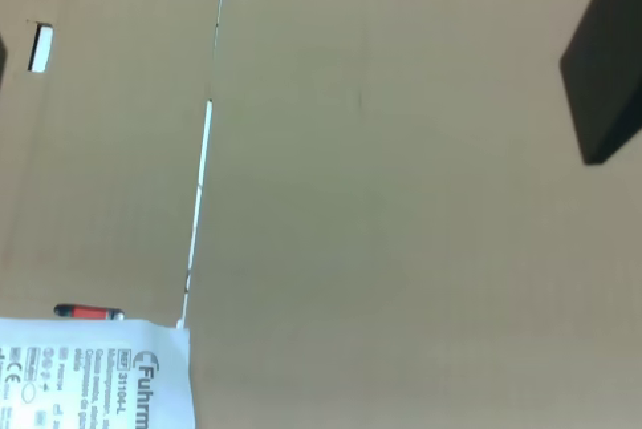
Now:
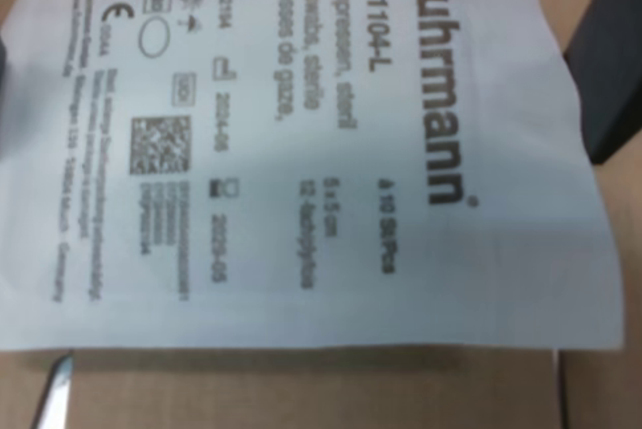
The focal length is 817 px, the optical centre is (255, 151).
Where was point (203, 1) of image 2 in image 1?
[51, 376]
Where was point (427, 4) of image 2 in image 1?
[141, 383]
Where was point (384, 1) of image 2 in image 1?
[125, 382]
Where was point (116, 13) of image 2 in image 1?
[11, 379]
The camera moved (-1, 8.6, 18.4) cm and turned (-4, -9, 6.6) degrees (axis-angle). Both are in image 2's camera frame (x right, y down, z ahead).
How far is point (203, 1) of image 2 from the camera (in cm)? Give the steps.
Same point in image 1: (51, 376)
Lens distortion: small
With the camera's turn undone = (51, 376) rotated by (4, 9, -6.6) degrees = (208, 325)
Parallax in y = 325 - 1 = 324 px
Pixels from centre = 325 - 151 = 174 px
Depth = (focal length * move down - pixels from centre * move ahead) / parallax = (817 * 8.6 - 174 * 18.4) / 324 = (7026.2 - 3201.6) / 324 = 3824.6 / 324 = 11.8 cm
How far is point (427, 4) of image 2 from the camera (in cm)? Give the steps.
Same point in image 1: (141, 383)
Lens distortion: small
With the camera's turn undone = (141, 383) rotated by (4, 9, -6.6) degrees = (294, 325)
Parallax in y = 325 - 4 = 321 px
Pixels from centre = 325 - 151 = 174 px
Depth = (focal length * move down - pixels from centre * move ahead) / parallax = (817 * 8.6 - 174 * 18.4) / 321 = (7026.2 - 3201.6) / 321 = 3824.6 / 321 = 11.9 cm
